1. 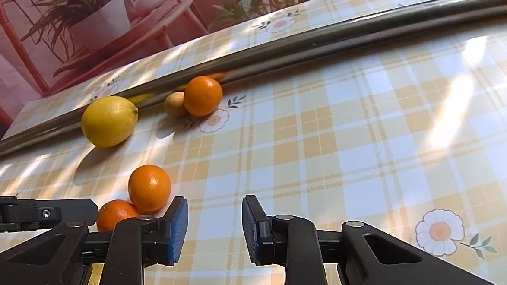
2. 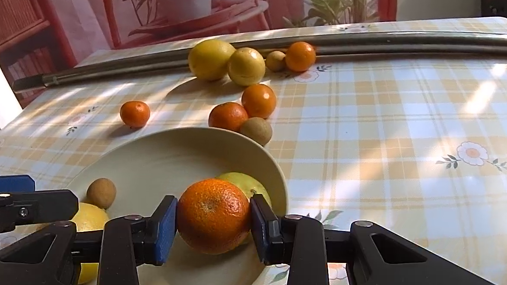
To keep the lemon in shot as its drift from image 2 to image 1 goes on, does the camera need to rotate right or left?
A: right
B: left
B

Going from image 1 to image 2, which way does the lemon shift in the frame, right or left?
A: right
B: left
A

